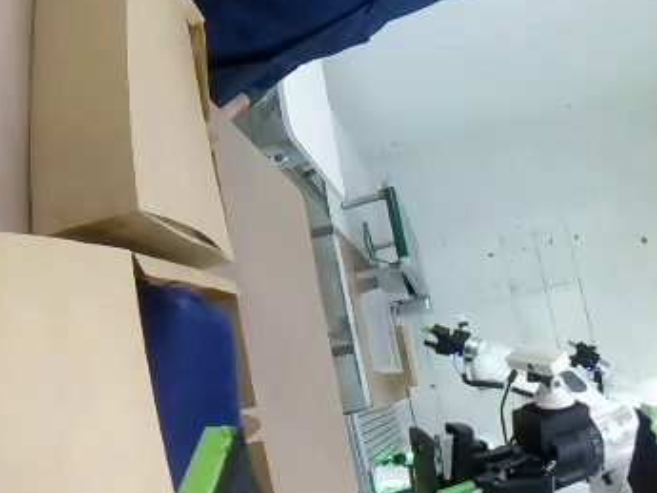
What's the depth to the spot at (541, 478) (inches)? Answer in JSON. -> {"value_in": 23.4}
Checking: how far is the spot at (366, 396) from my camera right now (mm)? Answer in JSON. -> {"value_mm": 2070}
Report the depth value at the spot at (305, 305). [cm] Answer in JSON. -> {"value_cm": 113.7}
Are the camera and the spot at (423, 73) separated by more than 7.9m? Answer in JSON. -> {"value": false}
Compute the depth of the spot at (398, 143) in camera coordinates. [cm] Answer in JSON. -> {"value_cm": 383.7}
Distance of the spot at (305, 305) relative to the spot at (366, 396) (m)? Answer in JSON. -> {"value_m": 1.011}
